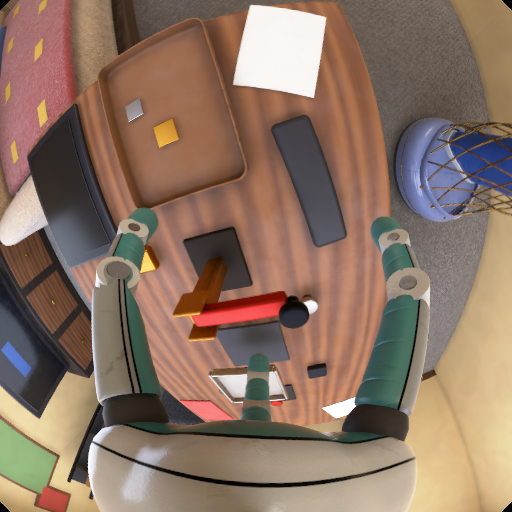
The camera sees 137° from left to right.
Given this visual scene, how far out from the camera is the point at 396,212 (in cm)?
102.6

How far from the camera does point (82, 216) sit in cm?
30.2

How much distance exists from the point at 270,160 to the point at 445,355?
296.3cm

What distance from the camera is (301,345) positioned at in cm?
44.3

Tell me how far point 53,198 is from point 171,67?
338mm

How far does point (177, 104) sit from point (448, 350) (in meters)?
3.03

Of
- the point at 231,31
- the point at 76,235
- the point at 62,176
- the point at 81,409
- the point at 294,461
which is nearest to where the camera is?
the point at 294,461

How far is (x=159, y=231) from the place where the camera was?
0.33 metres

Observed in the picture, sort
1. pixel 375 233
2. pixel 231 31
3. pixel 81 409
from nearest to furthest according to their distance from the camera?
pixel 375 233
pixel 231 31
pixel 81 409

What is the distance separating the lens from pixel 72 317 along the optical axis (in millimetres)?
1341

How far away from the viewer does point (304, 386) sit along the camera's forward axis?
0.54 metres

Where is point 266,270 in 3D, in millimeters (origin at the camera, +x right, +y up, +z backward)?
(17, -24, -354)

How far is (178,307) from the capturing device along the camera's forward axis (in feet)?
0.72

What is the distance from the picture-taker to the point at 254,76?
0.21 m

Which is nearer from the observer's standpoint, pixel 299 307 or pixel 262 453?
pixel 262 453

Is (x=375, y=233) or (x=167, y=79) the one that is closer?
(x=375, y=233)

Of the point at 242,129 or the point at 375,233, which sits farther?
the point at 242,129

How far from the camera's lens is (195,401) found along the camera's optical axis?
0.62 m

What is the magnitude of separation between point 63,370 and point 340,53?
2.34 meters

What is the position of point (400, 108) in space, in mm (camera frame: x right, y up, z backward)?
(759, 775, -750)

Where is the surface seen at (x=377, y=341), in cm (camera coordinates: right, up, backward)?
(3.8, -2.7, -5.6)

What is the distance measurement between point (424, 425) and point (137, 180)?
3.13m

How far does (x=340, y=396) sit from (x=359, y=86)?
2.691ft
